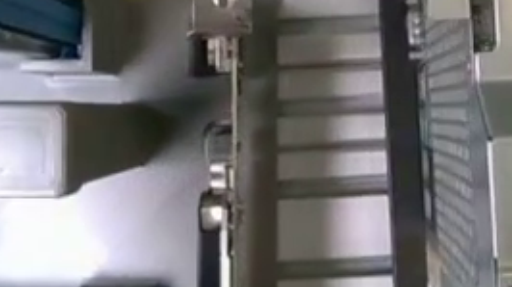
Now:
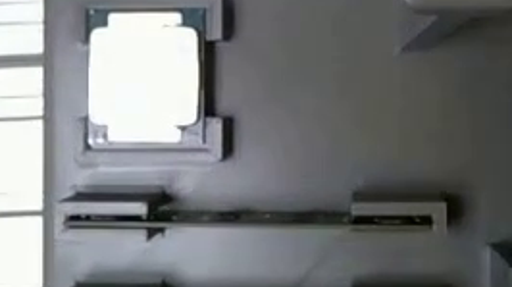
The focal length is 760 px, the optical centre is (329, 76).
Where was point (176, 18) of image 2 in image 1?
out of view
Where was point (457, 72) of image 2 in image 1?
[168, 185]
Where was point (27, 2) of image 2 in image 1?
out of view
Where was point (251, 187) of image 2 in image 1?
out of view
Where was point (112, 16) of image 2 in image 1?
out of view
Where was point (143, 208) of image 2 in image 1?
out of view
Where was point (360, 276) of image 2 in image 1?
out of view
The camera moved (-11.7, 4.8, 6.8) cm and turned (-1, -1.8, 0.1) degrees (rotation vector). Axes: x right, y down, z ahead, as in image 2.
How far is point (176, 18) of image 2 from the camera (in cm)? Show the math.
Match in image 1: out of view, so can't triangulate
Estimated depth ≈ 29.3 cm
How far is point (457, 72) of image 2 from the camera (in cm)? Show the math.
Match in image 1: (168, 185)
Lens distortion: small
With the camera's turn undone = (168, 185) rotated by (1, 1.8, -0.1) degrees = (193, 171)
Disparity in x = 193 − 457 = -264 px
Pixels from centre = 193 − 329 = -136 px
Depth = (focal length × move right − pixels from centre × move ahead) ÷ disparity = (760 × (-11.7) − (-136) × 6.8) ÷ (-264) = (-8892 − (-924.8)) ÷ (-264) = -7967.2 ÷ (-264) = 30.2 cm
